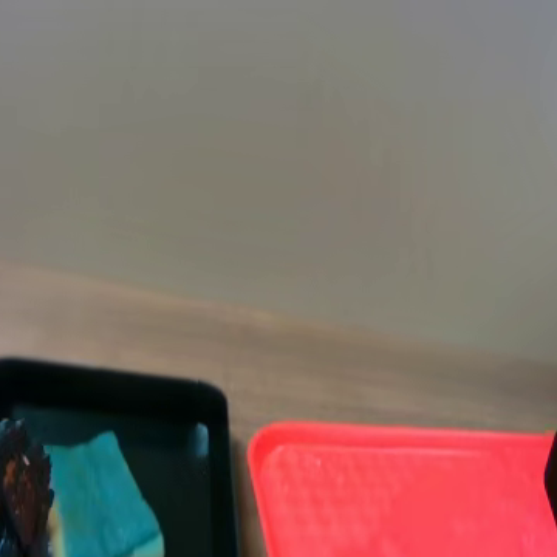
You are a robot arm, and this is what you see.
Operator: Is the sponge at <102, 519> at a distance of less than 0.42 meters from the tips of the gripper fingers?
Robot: Yes.
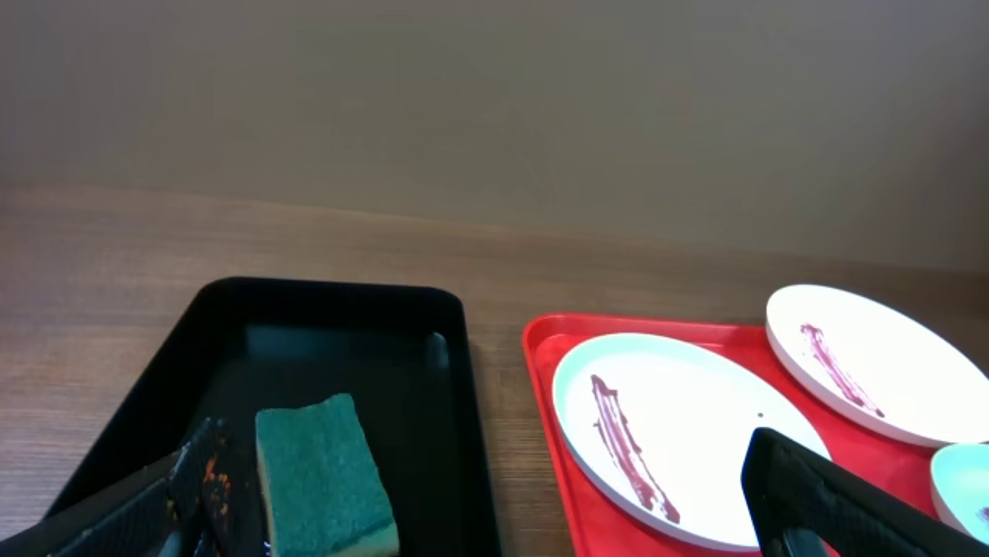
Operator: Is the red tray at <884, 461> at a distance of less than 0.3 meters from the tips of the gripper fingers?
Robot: No.
